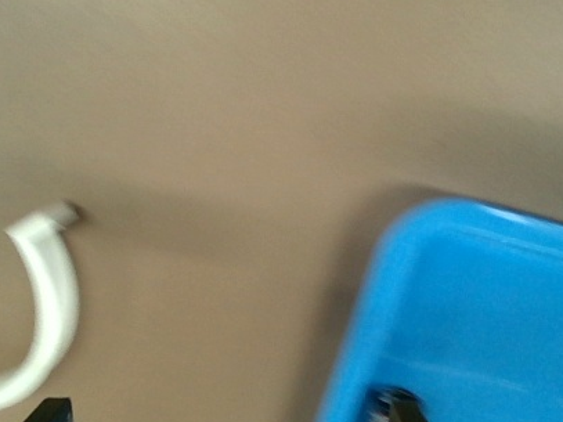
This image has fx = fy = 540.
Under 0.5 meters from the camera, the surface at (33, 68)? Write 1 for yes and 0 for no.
1
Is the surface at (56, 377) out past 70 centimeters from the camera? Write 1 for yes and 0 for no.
0
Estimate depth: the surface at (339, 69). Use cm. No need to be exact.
27 centimeters
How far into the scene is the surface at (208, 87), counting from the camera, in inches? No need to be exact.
11 inches
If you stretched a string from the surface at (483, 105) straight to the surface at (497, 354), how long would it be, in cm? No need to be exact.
14 centimeters
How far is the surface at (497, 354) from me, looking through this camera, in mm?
303 millimeters
